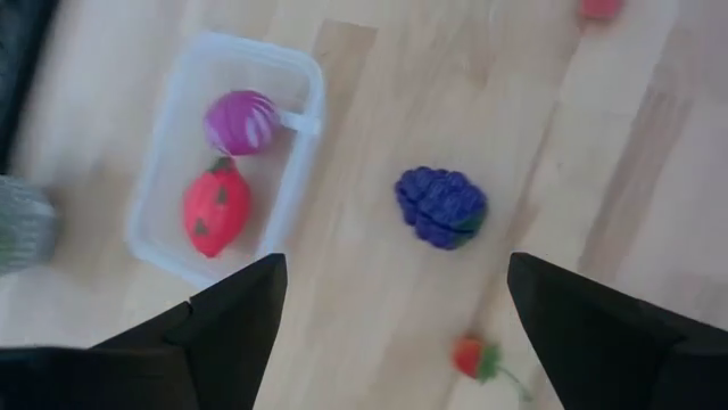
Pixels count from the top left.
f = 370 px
If the camera panned right, would the magenta ball at (241, 119)'s distance from the centre of the view grow?
a) no
b) yes
b
Dragging the mouse pointer from the small strawberry at (476, 357) to the magenta ball at (241, 119) in this image, which way would it move, left or right?
a) right
b) left
b
Swinging the camera right or left: which one points it more away from the small strawberry at (476, 357)?
a) right
b) left
b
